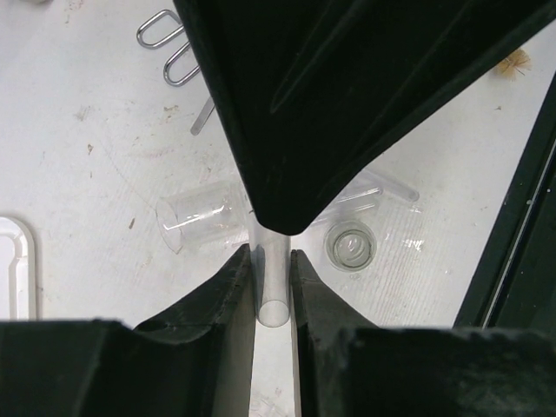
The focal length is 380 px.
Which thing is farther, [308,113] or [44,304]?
[44,304]

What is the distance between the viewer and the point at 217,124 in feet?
1.289

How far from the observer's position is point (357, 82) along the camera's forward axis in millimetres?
70

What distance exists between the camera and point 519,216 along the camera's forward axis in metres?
0.365

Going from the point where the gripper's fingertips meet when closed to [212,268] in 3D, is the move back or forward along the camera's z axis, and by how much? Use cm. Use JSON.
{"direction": "forward", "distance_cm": 24.3}

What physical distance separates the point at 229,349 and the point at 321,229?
311 millimetres

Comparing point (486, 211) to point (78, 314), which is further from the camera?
point (78, 314)

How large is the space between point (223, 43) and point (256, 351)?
0.367m

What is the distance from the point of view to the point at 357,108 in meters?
0.074

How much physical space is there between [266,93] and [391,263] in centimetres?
33.3

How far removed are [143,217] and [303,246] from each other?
17.1cm

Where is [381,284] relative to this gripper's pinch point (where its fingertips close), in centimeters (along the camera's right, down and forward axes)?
(10.6, 5.8, 22.7)

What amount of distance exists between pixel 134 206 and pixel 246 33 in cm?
36.7

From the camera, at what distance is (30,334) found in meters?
0.033

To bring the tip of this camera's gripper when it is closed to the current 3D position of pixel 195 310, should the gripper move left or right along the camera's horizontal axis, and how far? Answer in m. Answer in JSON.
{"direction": "left", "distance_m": 0.017}

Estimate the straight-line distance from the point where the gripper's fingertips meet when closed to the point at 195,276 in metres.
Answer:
0.264

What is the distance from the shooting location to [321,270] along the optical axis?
0.382 m

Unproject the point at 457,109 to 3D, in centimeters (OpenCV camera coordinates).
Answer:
(17.9, -9.8, 37.0)

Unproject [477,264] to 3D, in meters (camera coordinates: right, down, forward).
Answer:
(0.199, 0.056, 0.368)

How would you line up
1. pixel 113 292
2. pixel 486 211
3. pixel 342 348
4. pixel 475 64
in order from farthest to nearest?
pixel 113 292
pixel 486 211
pixel 475 64
pixel 342 348

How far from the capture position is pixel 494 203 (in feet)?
1.201

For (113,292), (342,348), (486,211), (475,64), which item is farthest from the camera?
(113,292)

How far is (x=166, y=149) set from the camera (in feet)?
1.305

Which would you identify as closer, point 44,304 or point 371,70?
point 371,70

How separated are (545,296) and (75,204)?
49.1 cm

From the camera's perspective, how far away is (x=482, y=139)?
0.367 m

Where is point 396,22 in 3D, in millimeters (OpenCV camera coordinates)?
(20, -32, 63)
